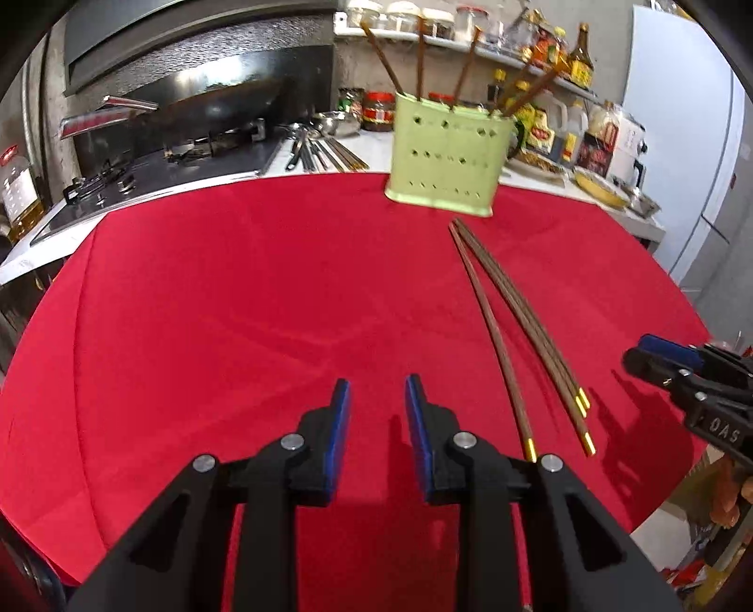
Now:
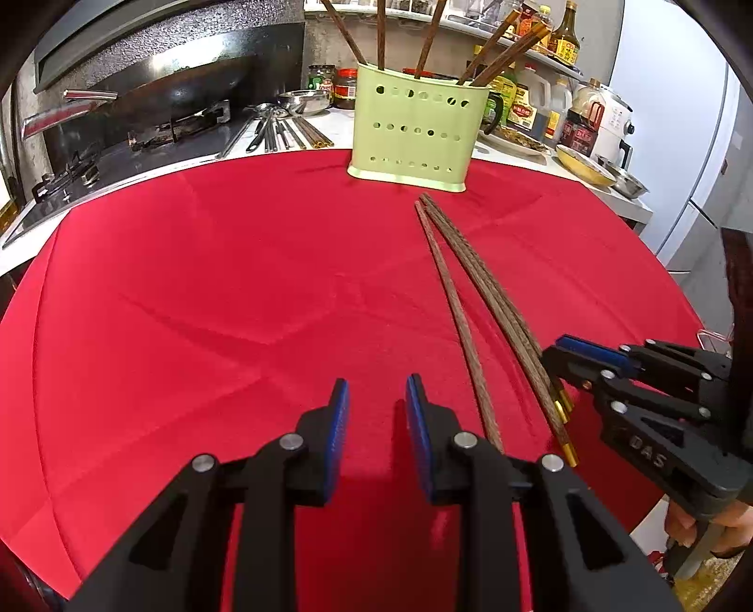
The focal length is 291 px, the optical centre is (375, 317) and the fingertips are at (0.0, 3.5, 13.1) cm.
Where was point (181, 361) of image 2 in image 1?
[239, 362]
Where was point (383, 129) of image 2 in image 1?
[419, 156]
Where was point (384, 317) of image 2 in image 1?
[432, 330]
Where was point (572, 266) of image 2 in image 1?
[590, 284]
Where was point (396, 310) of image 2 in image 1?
[443, 325]
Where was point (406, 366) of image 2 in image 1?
[452, 372]
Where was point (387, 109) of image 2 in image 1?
[423, 138]
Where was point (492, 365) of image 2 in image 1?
[523, 370]
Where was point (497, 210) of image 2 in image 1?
[522, 233]
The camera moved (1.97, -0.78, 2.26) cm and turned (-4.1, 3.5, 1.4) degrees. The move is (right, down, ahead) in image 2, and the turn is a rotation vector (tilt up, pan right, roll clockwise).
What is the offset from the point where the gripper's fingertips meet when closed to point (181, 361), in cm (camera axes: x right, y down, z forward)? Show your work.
In image 1: (239, 362)
Lens distortion: too large to triangulate
Estimated depth ≈ 14.4 cm
Right of the camera ≈ -11.6 cm
Down from the camera ≈ 2.6 cm
Offset = (right, down, depth) - fingertips = (-11.6, 2.6, 14.4) - (0.0, 3.5, 13.1) = (-11.6, -0.9, 1.3) cm
Between the fingers? no
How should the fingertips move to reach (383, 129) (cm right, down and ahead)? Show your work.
In image 1: (419, 156)
Lens distortion: too large to triangulate
Estimated depth ≈ 25.7 cm
Right of the camera ≈ 0.8 cm
Down from the camera ≈ -19.6 cm
Offset = (right, down, depth) - fingertips = (0.8, -19.6, 25.7) - (0.0, 3.5, 13.1) = (0.8, -23.1, 12.6) cm
Between the fingers? no
